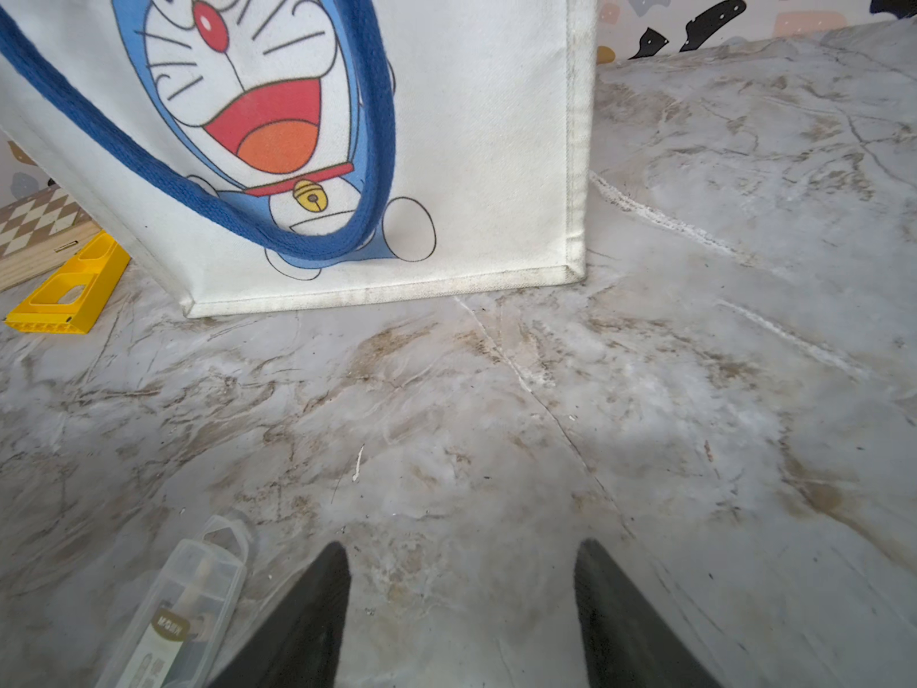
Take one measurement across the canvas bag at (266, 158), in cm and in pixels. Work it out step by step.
True size ≈ 31.1 cm
Edges: (34, 158), (587, 158)
Size in pixels = 587 - 34 = 553 px
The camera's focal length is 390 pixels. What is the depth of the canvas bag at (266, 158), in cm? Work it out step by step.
Distance = focal length × true size / size in pixels = 390 × 31.1 / 553 = 21.9 cm
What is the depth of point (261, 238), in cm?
21.6
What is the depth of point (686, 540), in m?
0.16
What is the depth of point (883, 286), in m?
0.20
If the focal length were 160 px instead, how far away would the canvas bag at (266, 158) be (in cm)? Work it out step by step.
Distance = focal length × true size / size in pixels = 160 × 31.1 / 553 = 9.0 cm
